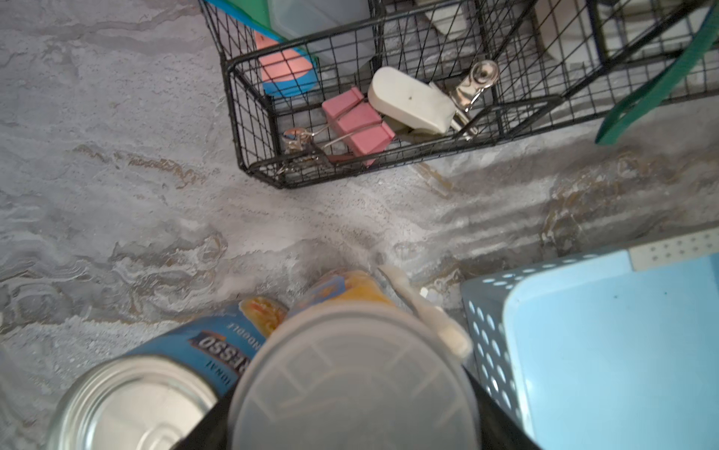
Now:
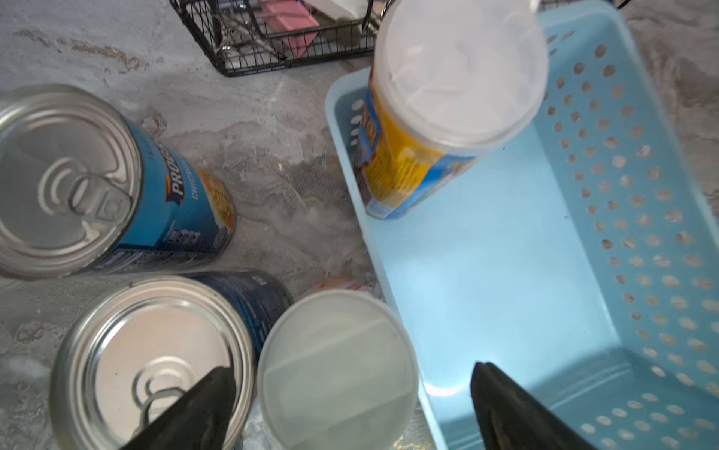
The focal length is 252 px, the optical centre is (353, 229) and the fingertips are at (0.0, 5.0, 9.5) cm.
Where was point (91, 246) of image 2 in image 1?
out of view
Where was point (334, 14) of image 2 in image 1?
[413, 124]
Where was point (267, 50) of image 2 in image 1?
[331, 167]
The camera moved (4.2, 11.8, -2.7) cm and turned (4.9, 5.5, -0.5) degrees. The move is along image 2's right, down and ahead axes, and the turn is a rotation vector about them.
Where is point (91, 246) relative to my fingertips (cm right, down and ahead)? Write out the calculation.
In image 1: out of view, so can't triangulate
Depth by eye ~ 11.4 cm
Right of the camera = (x - centre x) * depth / focal length = (91 - 353) * 11.4 / 252 = -11.9 cm
Down from the camera = (y - centre y) * depth / focal length = (246 - 229) * 11.4 / 252 = 0.8 cm
Offset = (right, down, depth) - fingertips = (-11.9, 0.8, 11.4) - (0.0, 5.0, 9.5) = (-11.9, -4.2, 1.9) cm
Would the fingertips close on that exact spot? no
